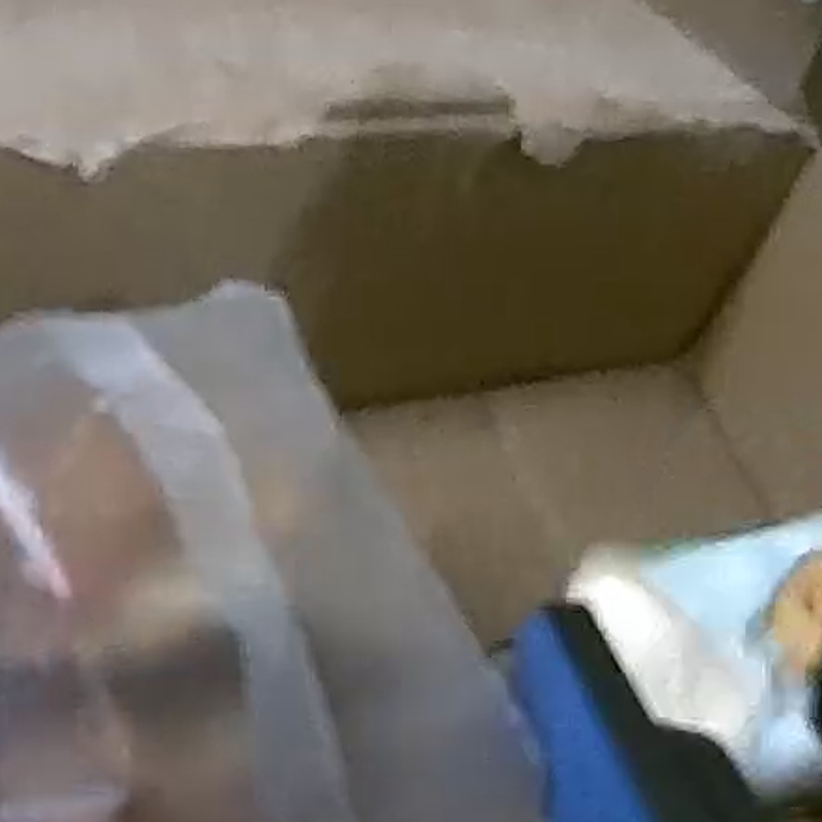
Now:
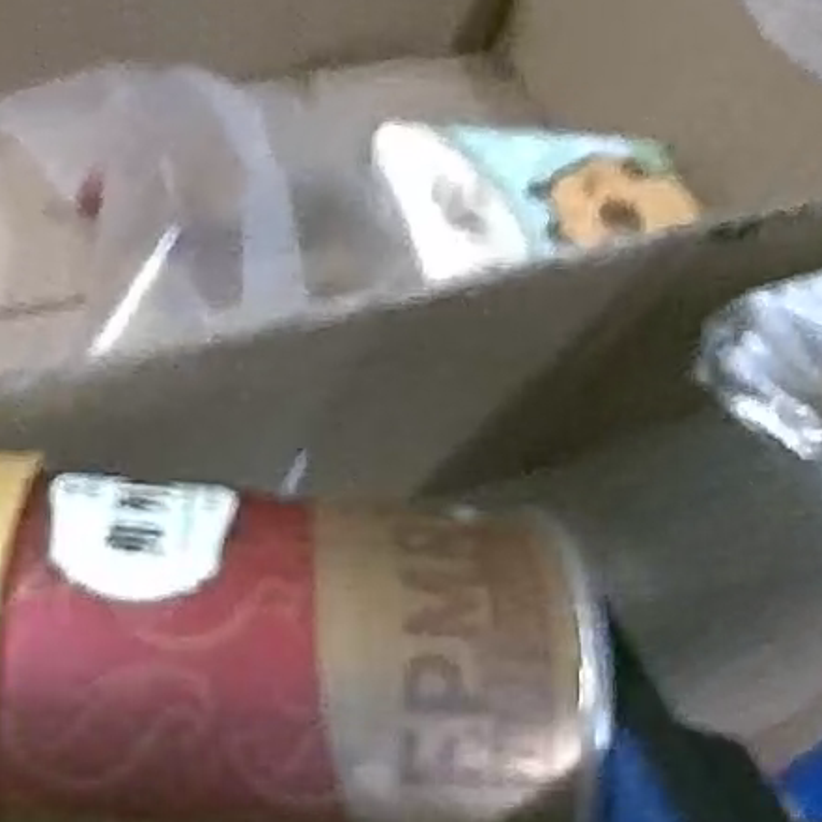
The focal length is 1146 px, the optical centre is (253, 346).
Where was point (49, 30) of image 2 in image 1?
hidden
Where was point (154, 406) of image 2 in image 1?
out of view
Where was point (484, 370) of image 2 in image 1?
out of view
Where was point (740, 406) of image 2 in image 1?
out of view
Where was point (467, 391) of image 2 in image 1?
out of view
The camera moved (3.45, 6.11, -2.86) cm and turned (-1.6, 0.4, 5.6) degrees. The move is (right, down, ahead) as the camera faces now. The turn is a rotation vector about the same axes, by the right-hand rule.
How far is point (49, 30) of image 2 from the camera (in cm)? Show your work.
Same point in image 1: hidden, so can't triangulate
Depth ≈ 22.7 cm
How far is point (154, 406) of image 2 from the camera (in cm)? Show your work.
Same point in image 1: out of view, so can't triangulate
Depth ≈ 13.6 cm
